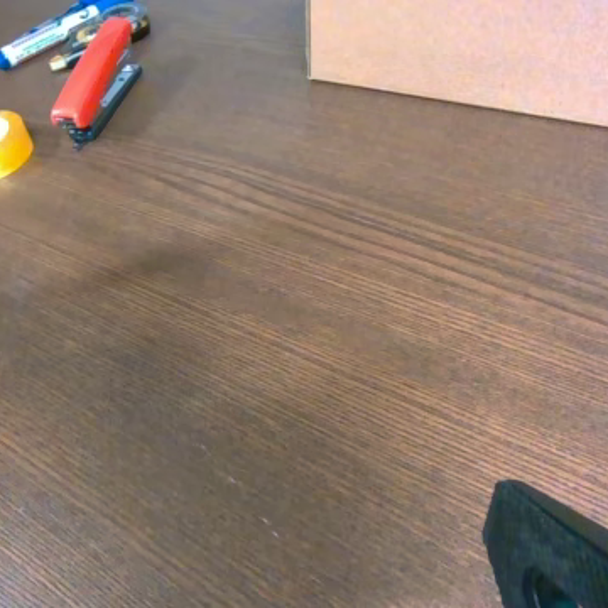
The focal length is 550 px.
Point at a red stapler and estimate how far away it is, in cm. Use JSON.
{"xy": [102, 81], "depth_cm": 37.4}
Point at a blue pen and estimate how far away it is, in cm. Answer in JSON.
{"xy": [49, 32], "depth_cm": 46.5}
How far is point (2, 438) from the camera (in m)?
0.242
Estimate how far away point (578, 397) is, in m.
0.215
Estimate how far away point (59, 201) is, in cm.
34.1
